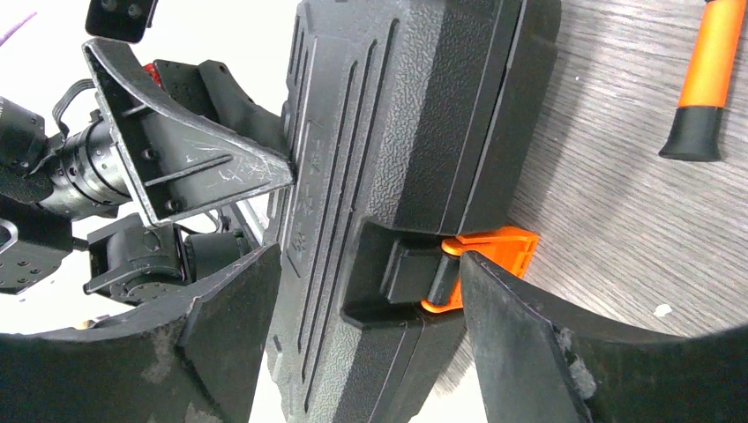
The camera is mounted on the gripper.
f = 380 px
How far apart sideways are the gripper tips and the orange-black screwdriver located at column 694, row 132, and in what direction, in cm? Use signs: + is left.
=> -10.4
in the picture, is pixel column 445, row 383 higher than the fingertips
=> no
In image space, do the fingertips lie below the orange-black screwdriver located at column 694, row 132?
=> yes
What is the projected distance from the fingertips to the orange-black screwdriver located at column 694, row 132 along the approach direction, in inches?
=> 0.5
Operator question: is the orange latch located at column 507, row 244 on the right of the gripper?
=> yes
